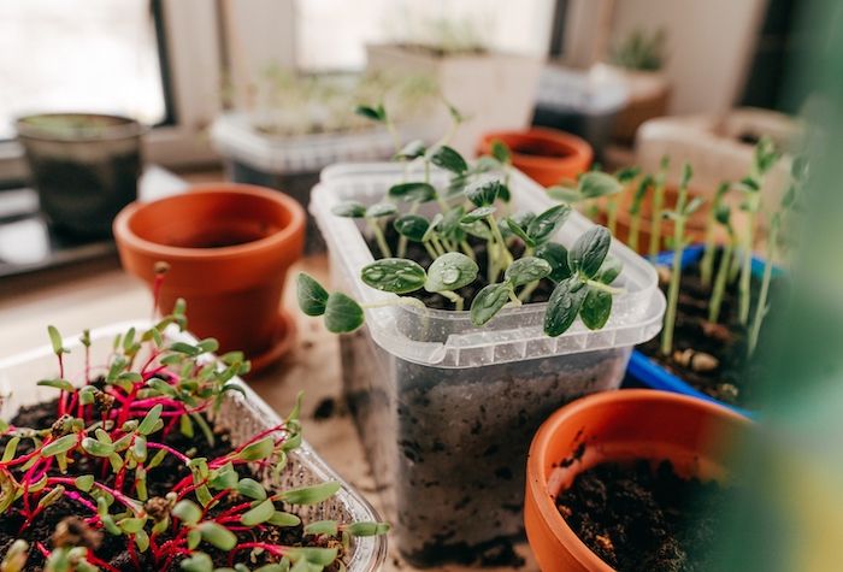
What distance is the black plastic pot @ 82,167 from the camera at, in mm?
Maybe 522 mm.
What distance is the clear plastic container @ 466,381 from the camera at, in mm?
Maybe 327 mm.
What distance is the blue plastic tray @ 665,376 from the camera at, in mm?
Maybe 371 mm.
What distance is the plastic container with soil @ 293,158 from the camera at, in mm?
Maybe 571 mm.
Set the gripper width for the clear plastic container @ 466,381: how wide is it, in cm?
It measures about 12.6 cm.
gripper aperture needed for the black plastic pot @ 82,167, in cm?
9.1 cm, roughly.
